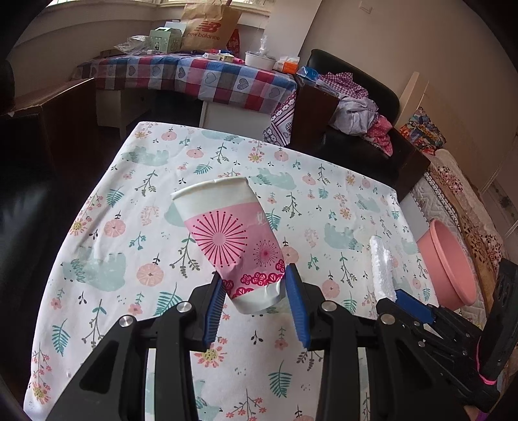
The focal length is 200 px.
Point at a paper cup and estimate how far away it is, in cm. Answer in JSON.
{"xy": [222, 212], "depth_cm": 11.6}
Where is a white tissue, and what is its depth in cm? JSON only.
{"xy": [382, 260], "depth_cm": 19.9}
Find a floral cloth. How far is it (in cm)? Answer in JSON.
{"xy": [128, 255], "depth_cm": 14.8}
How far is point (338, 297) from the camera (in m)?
0.186
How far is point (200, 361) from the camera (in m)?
0.115
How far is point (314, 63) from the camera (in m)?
0.985
